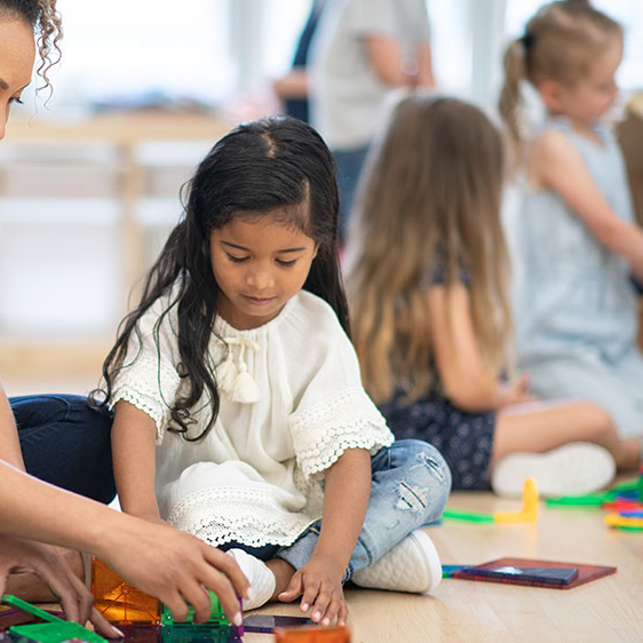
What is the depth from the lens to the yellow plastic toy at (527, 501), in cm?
270.5
